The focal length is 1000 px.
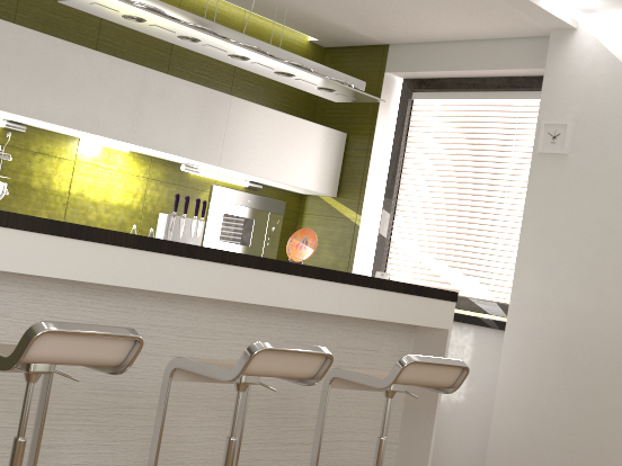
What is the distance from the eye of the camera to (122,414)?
3.93m

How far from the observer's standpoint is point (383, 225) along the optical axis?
6549 millimetres

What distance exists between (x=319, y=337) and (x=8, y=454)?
1.63 metres

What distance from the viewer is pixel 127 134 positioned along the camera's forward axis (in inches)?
211

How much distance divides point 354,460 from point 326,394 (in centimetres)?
99

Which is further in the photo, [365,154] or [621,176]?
[365,154]

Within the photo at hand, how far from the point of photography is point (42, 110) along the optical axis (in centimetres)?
497

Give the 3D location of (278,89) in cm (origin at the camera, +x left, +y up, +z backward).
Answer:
(21, 96, -662)

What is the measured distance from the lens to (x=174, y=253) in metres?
3.77

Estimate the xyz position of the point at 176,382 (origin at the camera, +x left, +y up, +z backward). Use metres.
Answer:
(0.55, -0.61, -4.12)

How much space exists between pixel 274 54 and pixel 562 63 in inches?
74.3

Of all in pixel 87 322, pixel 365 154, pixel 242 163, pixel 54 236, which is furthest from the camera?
pixel 365 154

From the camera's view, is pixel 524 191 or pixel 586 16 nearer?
pixel 586 16

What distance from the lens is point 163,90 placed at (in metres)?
5.51

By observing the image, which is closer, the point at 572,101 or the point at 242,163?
the point at 572,101

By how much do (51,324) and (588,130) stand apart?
3.55 m

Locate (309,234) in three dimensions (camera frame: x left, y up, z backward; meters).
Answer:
(0.01, -0.01, -5.00)

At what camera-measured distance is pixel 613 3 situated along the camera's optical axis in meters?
5.22

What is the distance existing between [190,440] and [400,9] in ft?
9.12

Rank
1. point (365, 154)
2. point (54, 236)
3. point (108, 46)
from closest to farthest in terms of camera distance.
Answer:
point (54, 236), point (108, 46), point (365, 154)

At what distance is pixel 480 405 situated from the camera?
5694 millimetres

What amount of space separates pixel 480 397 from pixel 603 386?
808 millimetres

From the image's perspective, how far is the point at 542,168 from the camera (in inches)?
217
